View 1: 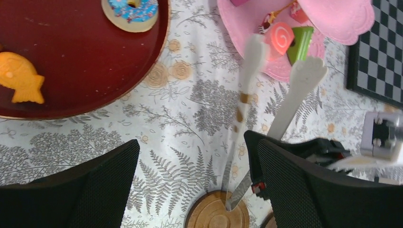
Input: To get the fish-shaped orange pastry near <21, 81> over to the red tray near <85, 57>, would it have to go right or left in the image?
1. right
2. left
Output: 1.
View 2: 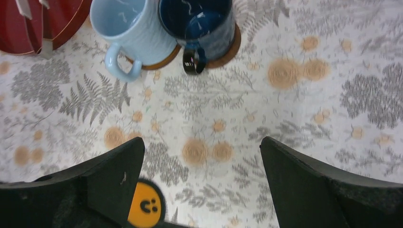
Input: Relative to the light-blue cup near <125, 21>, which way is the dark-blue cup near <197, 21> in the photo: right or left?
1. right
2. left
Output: 1.
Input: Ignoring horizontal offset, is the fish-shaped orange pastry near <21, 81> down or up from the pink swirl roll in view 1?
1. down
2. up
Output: 1.
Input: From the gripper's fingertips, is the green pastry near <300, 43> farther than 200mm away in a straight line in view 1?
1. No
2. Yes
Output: 2.
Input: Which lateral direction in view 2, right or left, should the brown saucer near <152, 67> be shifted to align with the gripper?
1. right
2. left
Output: 1.
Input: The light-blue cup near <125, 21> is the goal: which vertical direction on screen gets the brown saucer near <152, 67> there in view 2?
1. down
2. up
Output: 2.
